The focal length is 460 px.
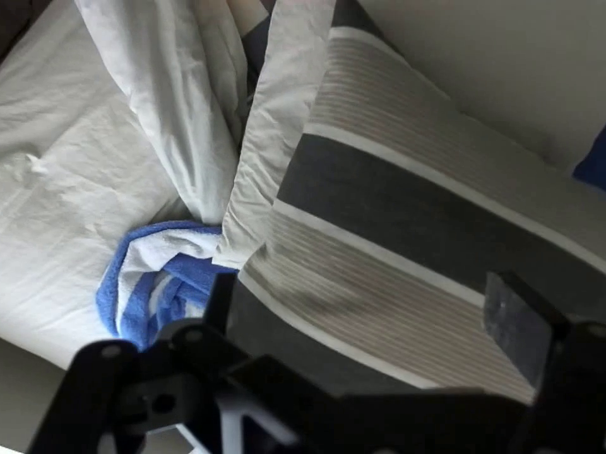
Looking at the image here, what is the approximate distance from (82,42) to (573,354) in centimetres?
60.1

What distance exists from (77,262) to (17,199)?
0.396ft

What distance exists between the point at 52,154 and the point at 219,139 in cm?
22.4

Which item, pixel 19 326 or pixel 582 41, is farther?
pixel 19 326

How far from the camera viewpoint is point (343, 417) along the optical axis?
0.078 metres

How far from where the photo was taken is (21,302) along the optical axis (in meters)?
0.685

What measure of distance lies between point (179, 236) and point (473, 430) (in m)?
0.595

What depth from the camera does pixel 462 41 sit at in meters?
0.477

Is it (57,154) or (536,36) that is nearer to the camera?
(536,36)

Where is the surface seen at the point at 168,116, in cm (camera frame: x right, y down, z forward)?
(-16.0, -13.1, 54.3)

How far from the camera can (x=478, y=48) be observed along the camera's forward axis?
18.97 inches

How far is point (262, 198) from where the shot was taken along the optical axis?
556mm

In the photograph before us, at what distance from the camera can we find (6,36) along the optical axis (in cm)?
106.1

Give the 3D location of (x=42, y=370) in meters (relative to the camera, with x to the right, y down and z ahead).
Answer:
(-0.488, 0.269, 0.840)

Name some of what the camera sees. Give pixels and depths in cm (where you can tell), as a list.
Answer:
- white pillow [273, 127]: 52.8 cm
- striped pillow [406, 215]

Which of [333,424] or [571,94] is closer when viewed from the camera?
[333,424]

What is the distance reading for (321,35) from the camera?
484mm

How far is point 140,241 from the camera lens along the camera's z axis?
2.151 feet
